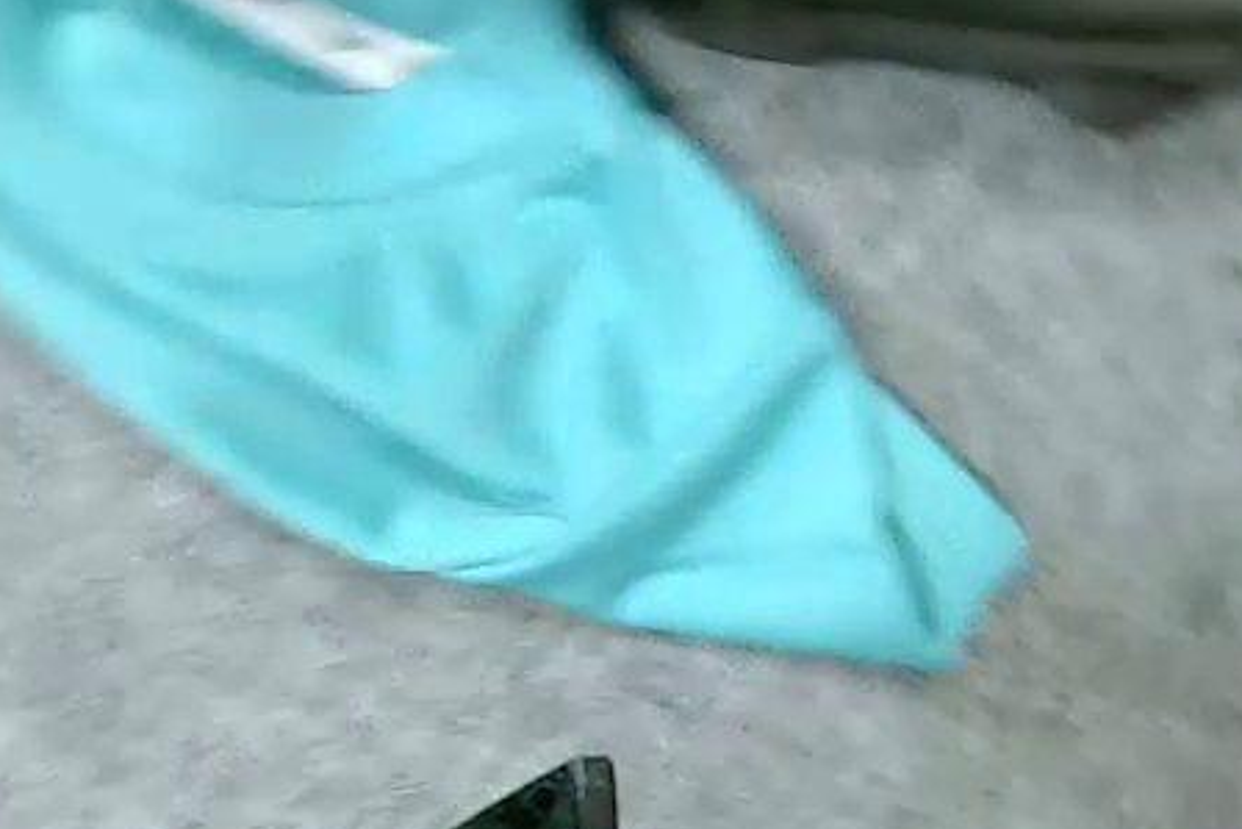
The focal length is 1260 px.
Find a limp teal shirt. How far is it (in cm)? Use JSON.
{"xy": [508, 384], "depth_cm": 19.8}
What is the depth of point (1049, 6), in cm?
20.1
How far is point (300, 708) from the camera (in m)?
0.23
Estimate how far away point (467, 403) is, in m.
0.20
